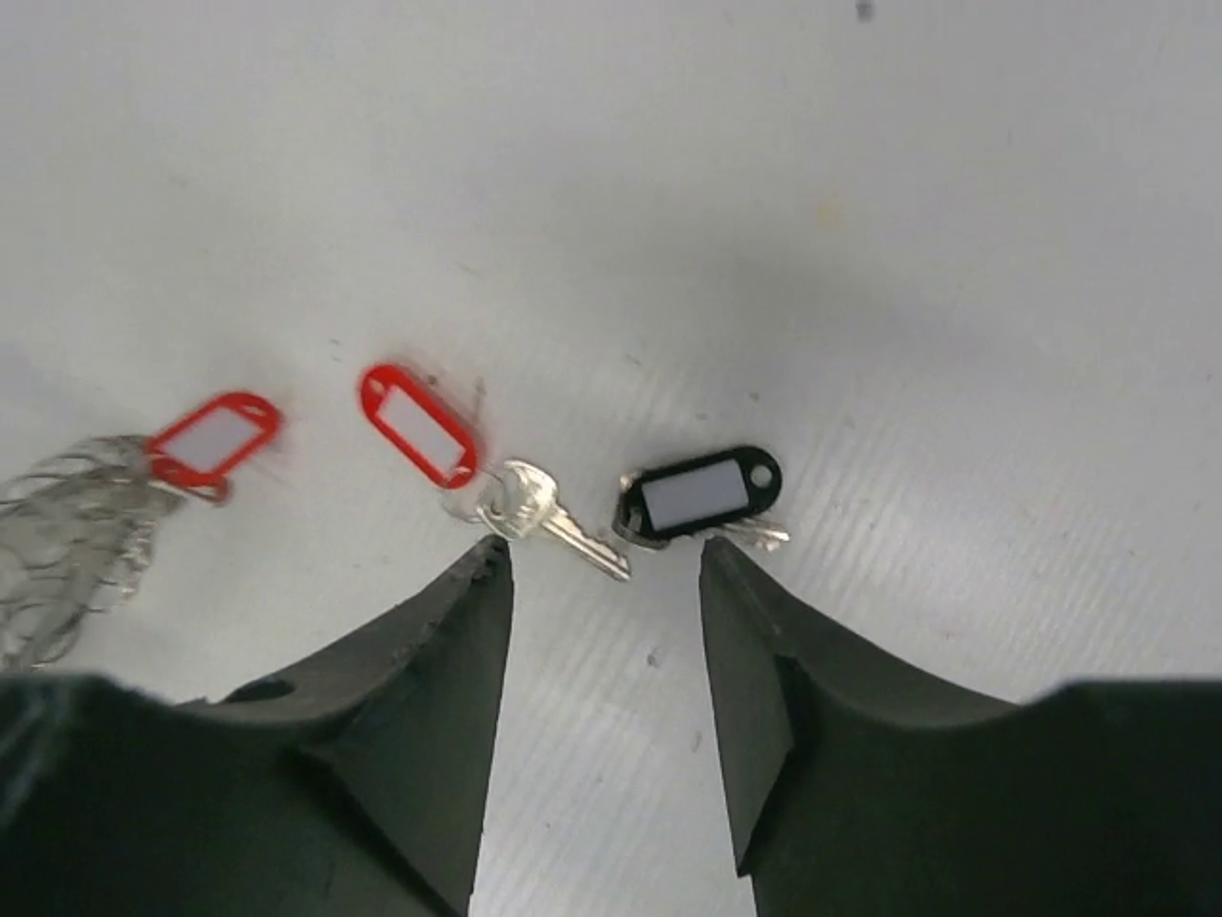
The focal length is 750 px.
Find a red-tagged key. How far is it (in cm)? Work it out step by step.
Location: (409, 415)
Opposite edges: (366, 372), (473, 476)
Apparent span = √((473 - 366)² + (476 - 372)²) = 149 px
Real span ≈ 4.7 cm
Distance from the camera = focal length · real span / apparent span = 750 · 4.7 / 149 = 23.7 cm
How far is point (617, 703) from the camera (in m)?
0.236
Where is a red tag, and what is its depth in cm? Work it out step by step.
Location: (193, 453)
Opposite edges: (195, 411), (232, 467)
Apparent span = √((232 - 195)² + (467 - 411)²) = 67 px
Real span ≈ 2.3 cm
Distance from the camera = focal length · real span / apparent span = 750 · 2.3 / 67 = 25.7 cm
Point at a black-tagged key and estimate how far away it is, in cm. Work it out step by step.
Location: (684, 497)
Opposite edges: (617, 516), (781, 473)
Apparent span = √((781 - 617)² + (516 - 473)²) = 170 px
Real span ≈ 5.1 cm
Distance from the camera = focal length · real span / apparent span = 750 · 5.1 / 170 = 22.5 cm
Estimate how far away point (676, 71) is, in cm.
21.9
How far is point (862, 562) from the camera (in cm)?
22.2
